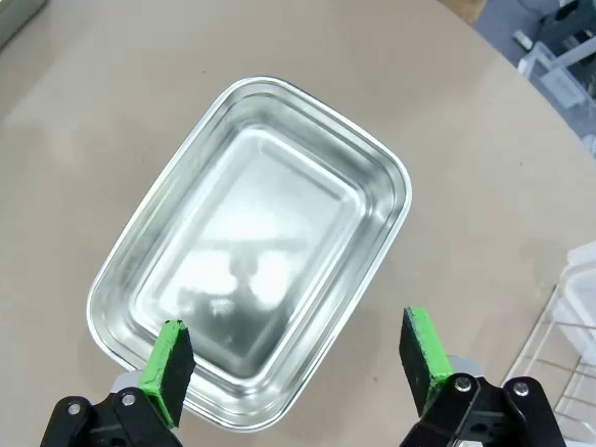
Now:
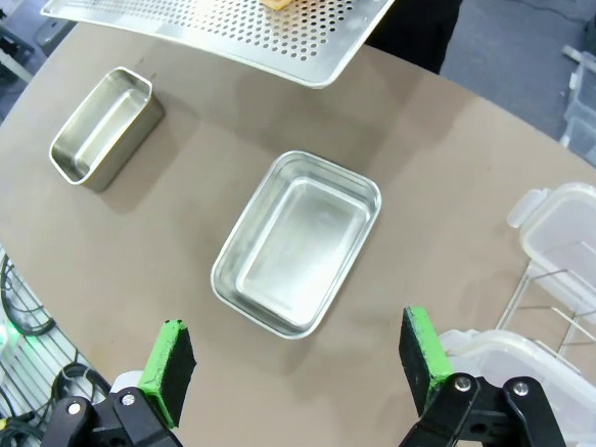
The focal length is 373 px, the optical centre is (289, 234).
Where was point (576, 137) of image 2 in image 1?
hidden
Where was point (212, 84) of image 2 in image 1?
out of view
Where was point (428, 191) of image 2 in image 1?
[450, 182]
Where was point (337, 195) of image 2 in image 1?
[316, 166]
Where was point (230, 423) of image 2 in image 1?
out of view
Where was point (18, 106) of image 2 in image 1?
out of view
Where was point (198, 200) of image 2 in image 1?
[73, 146]
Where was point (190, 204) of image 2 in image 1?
[59, 150]
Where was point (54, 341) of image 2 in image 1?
out of view
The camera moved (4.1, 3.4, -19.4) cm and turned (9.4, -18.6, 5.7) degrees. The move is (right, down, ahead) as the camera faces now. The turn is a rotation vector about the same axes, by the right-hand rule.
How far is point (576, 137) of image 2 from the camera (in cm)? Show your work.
Same point in image 1: hidden, so can't triangulate
Depth ≈ 114.8 cm
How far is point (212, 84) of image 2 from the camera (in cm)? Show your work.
Same point in image 1: out of view, so can't triangulate
Depth ≈ 52.3 cm
